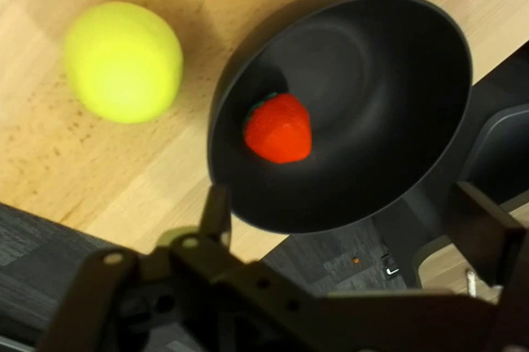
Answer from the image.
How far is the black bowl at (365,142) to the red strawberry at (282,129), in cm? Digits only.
9.6
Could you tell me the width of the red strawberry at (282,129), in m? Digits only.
0.044
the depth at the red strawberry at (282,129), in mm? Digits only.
254
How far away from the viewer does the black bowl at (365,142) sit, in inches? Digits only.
12.7
